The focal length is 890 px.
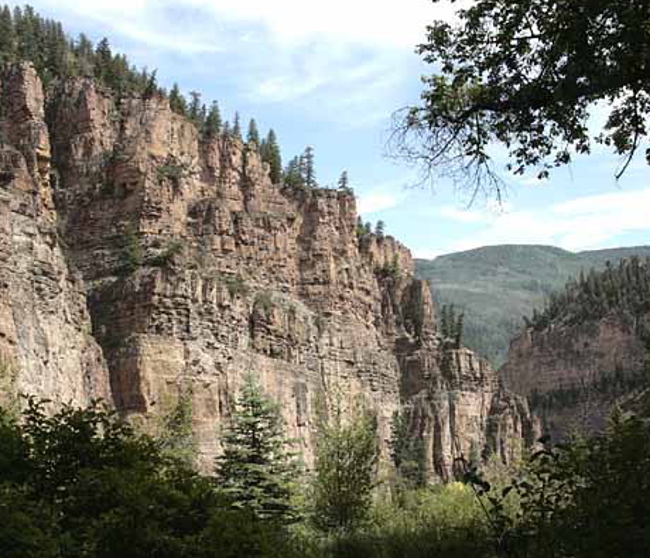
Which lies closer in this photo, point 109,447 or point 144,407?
point 109,447

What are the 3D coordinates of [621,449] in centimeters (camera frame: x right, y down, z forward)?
(303, 175, 914)

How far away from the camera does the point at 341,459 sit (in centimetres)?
4424

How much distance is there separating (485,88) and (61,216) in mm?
71608

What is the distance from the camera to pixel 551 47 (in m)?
10.9

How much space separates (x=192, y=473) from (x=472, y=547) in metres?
3.80

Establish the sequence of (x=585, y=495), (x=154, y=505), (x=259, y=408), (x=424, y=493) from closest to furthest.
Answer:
(x=585, y=495), (x=154, y=505), (x=259, y=408), (x=424, y=493)

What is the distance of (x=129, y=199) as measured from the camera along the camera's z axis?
7885 centimetres

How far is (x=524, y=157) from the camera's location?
12190 millimetres

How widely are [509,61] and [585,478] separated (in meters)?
5.44

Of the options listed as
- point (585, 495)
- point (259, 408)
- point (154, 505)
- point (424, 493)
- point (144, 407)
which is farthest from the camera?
point (144, 407)

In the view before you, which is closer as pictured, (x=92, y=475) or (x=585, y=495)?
(x=585, y=495)

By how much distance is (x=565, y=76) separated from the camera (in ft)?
33.7

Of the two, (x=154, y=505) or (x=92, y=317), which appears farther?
(x=92, y=317)

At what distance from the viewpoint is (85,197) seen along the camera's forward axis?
79.7 meters

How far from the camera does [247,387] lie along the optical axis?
149 ft

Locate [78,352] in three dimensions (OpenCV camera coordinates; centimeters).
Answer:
(-1714, 511, 6171)

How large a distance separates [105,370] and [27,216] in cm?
1222

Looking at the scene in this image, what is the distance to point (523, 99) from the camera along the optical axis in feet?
36.9

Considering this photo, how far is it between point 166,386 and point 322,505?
2879cm

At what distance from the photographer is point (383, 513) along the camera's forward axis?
42732 mm

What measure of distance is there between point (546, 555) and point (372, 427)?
4483 centimetres

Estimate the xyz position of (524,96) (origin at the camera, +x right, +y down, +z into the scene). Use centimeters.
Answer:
(250, -228, 1122)
